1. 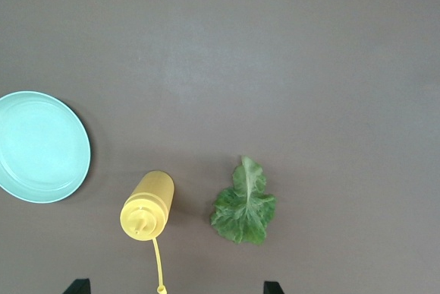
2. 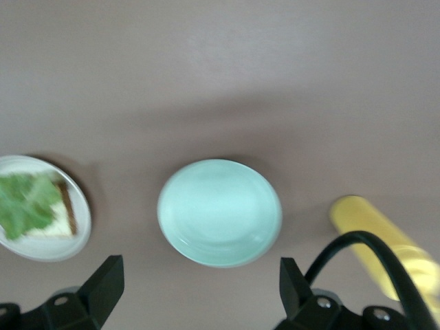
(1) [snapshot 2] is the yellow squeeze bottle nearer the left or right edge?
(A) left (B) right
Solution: B
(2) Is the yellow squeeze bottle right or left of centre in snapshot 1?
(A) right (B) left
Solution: B
